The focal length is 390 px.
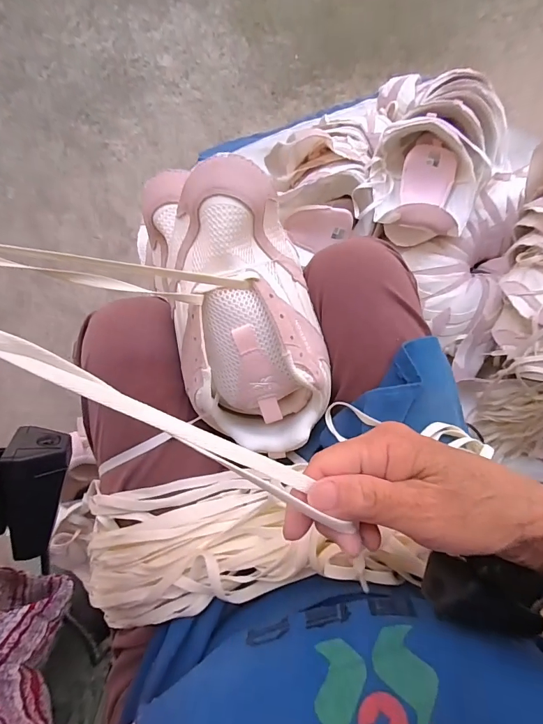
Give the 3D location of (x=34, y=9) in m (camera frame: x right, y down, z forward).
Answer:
(-0.712, -1.060, 1.171)

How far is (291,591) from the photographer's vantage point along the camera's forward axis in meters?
0.299

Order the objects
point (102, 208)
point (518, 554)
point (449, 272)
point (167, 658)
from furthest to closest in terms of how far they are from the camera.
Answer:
point (102, 208) > point (449, 272) > point (167, 658) > point (518, 554)

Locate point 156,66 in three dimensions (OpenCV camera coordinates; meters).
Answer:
(-0.315, -0.812, 1.071)

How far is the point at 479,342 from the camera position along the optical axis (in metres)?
0.684

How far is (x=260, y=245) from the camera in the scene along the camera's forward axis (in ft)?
1.061

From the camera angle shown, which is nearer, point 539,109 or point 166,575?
point 166,575

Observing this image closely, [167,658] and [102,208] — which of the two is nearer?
[167,658]

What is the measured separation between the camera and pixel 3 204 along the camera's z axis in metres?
0.961

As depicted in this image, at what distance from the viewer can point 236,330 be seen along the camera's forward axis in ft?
0.992

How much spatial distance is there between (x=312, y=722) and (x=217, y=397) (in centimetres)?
22.2

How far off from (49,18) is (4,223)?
0.715 metres

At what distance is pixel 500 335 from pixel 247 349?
1.635 ft

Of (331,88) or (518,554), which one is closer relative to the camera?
(518,554)

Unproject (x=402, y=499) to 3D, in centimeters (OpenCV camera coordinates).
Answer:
(6.2, 6.5, 18.6)

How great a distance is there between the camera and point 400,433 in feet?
0.675

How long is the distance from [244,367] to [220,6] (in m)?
1.339

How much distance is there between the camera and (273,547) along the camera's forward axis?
31.4 centimetres

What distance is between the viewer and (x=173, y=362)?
343 millimetres

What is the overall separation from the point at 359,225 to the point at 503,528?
674 millimetres

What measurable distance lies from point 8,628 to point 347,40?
137.8 cm

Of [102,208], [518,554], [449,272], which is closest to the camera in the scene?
[518,554]

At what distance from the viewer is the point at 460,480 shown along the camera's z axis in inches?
7.28
